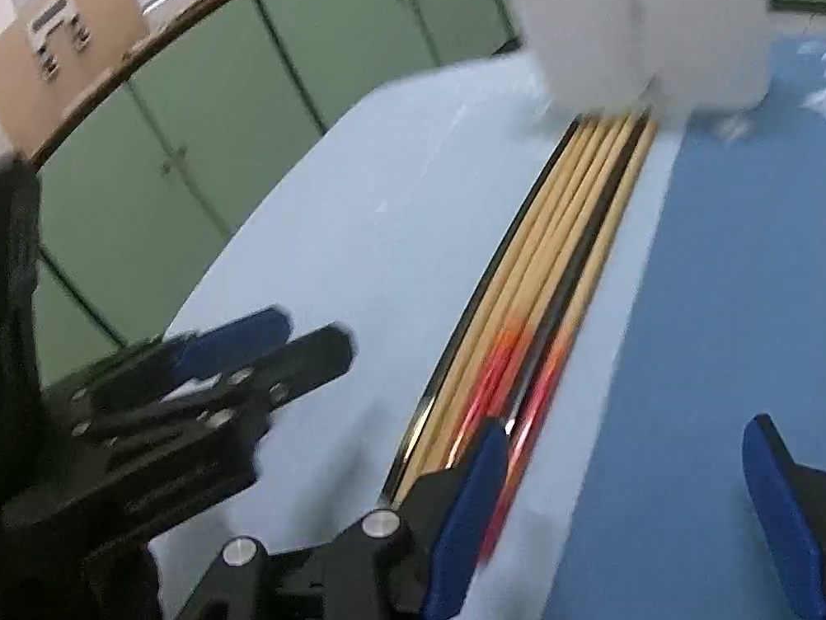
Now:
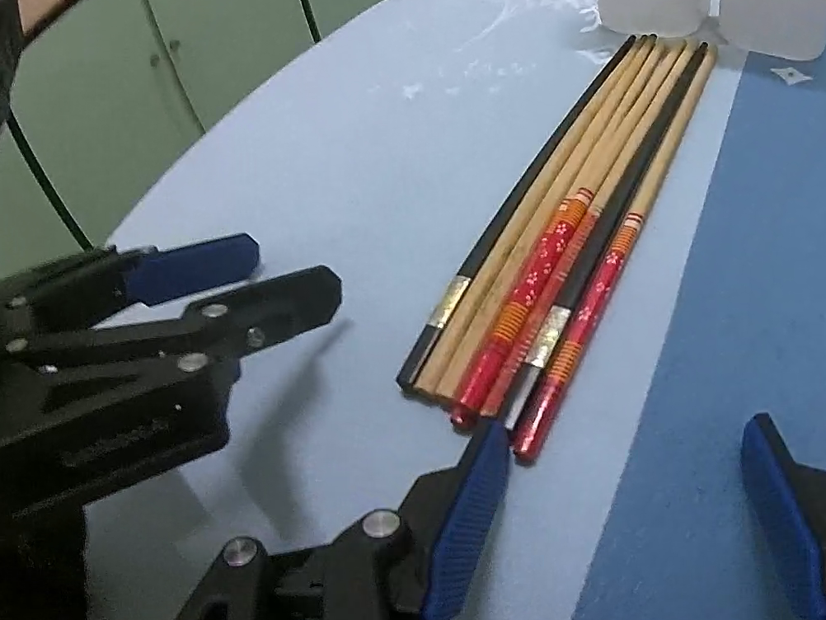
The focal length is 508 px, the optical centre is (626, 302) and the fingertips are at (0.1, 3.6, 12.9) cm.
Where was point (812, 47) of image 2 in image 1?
[756, 90]
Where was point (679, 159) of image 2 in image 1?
[619, 240]
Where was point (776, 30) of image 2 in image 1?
[716, 82]
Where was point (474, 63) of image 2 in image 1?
[437, 167]
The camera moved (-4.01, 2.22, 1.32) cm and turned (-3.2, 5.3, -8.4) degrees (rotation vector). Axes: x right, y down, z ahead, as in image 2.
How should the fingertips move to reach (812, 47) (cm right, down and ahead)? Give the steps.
In image 1: (756, 90)
Lens distortion: too large to triangulate
Depth ≈ 25.1 cm
Right of the camera ≈ 10.7 cm
Down from the camera ≈ -14.7 cm
From the fingertips = (right, down, depth) - fingertips = (10.7, -14.7, 25.1) - (0.1, 3.6, 12.9) = (10.6, -18.3, 12.2) cm
Would closing now pinch that exact spot? no
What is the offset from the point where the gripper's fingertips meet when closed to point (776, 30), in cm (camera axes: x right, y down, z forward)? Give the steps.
In image 1: (716, 82)
Lens distortion: too large to triangulate
Depth ≈ 24.8 cm
Right of the camera ≈ 8.5 cm
Down from the camera ≈ -15.4 cm
From the fingertips = (right, down, depth) - fingertips = (8.5, -15.4, 24.8) - (0.1, 3.6, 12.9) = (8.4, -19.0, 11.9) cm
Would closing now pinch that exact spot? no
